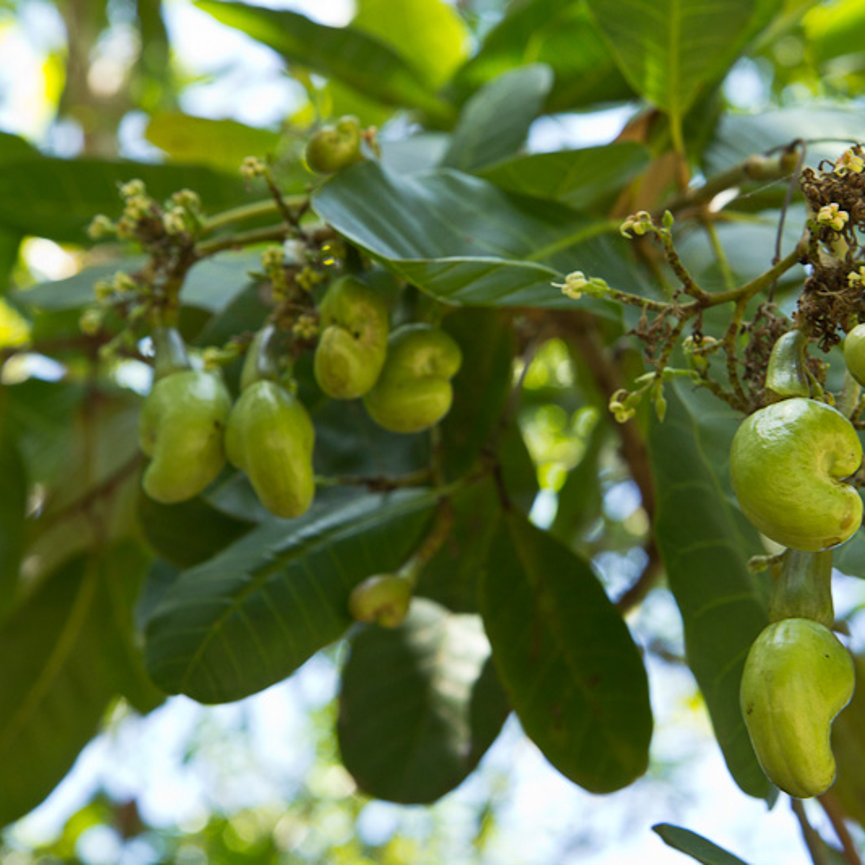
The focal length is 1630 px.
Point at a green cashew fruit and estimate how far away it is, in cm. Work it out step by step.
Location: (796, 703)
Endpoints: (796, 619), (796, 796)
Span in pixels = 796 - 619 = 177 px
True span ≈ 3.6 cm
Distance from the camera = focal length · true span / span in pixels = 1630 · 3.6 / 177 = 33.2 cm
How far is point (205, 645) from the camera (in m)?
0.475
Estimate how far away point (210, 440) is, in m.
0.425
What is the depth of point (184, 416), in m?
0.422
